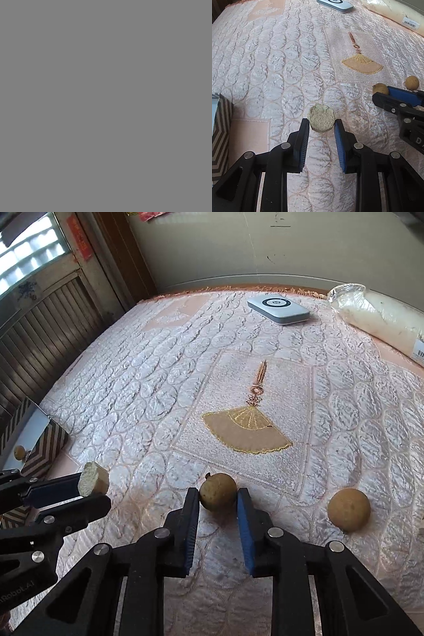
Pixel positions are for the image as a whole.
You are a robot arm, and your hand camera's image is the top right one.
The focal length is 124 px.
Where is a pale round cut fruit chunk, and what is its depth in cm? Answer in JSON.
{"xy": [321, 120], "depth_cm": 11.4}
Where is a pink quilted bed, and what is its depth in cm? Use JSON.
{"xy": [282, 53], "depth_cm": 19.0}
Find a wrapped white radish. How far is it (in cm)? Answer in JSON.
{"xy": [401, 15], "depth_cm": 24.5}
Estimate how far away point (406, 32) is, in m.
0.27
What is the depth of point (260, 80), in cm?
16.6
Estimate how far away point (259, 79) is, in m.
0.17
